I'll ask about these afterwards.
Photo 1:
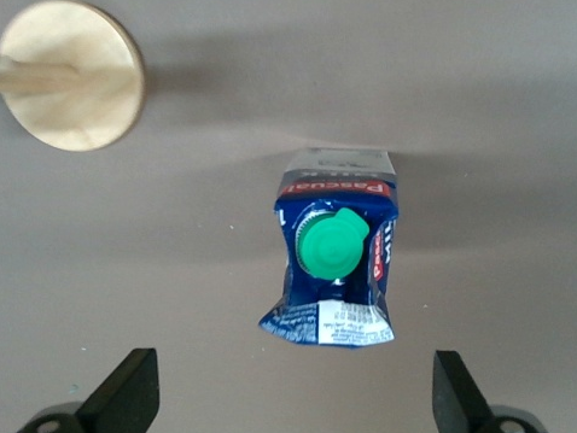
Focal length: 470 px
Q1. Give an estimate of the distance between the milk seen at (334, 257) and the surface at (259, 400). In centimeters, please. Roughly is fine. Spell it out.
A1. Thirty-two centimetres.

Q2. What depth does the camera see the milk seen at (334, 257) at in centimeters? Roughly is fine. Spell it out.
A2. Twenty-two centimetres.

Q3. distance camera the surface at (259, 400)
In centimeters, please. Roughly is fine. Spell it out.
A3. Forty-nine centimetres.

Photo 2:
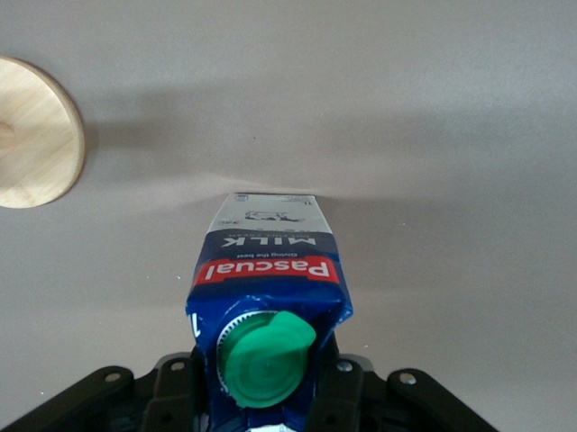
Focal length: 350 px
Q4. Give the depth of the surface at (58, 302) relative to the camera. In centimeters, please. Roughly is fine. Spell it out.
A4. Thirty-four centimetres.

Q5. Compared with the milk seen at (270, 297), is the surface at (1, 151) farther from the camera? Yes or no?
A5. Yes.

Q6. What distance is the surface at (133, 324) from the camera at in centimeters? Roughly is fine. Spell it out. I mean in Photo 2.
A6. Thirty-four centimetres.

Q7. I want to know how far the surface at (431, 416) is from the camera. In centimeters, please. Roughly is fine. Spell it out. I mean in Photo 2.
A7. Nine centimetres.

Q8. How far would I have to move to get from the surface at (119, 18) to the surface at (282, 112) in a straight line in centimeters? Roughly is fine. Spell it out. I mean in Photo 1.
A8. Sixteen centimetres.

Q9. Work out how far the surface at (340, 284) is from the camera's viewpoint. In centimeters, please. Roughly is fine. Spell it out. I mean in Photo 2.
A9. Fourteen centimetres.

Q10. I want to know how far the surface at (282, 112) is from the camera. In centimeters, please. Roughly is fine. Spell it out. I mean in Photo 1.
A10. Forty centimetres.

